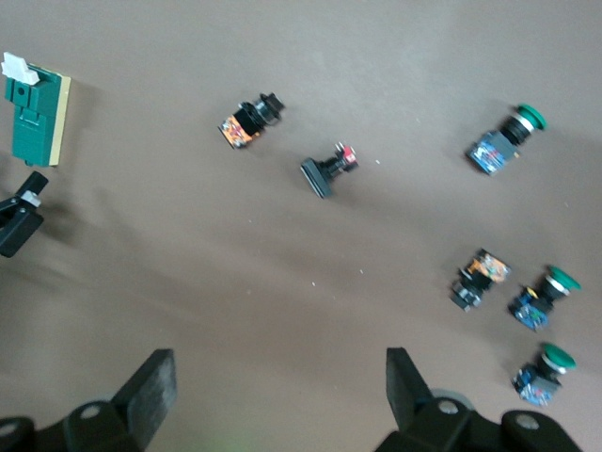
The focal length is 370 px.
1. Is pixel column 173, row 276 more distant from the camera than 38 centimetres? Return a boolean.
true
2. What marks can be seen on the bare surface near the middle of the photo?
Tiny white specks
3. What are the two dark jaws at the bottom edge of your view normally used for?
Gripping objects
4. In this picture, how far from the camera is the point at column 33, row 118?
45.3 centimetres
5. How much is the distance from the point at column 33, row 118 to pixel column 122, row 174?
12.1 centimetres
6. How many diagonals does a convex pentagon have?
A convex pentagon has five diagonals.
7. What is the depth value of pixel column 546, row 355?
46.4 centimetres
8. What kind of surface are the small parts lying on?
A plain greyish-beige flat surface
